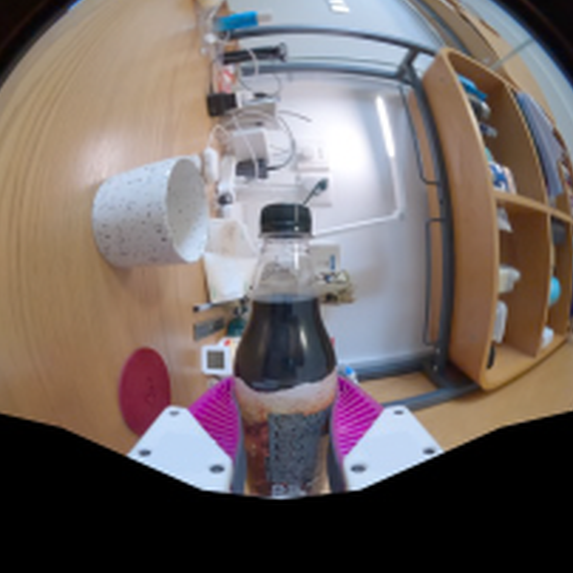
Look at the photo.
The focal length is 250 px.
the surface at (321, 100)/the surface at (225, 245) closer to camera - The surface at (225, 245)
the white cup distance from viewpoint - 12.8 centimeters
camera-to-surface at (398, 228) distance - 59.7 centimeters
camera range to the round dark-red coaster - 18.7 centimeters
